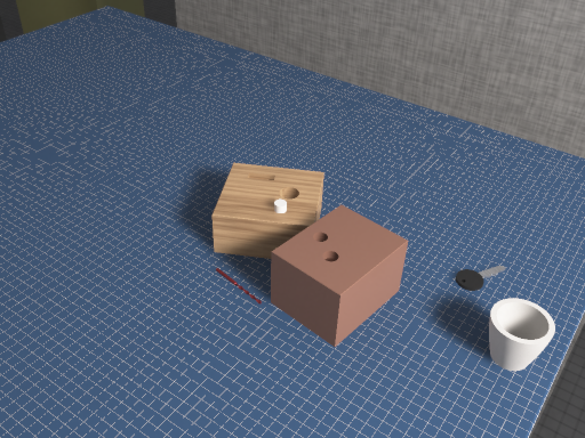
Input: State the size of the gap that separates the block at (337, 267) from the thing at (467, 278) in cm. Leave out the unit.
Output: 5.5
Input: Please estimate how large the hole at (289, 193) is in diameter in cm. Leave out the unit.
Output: 1.9
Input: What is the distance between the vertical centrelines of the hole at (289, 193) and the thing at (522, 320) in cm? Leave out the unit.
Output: 23.5
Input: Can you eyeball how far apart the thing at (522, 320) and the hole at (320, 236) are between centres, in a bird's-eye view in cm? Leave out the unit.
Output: 16.8
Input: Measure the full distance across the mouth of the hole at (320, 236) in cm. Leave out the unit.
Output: 1.2
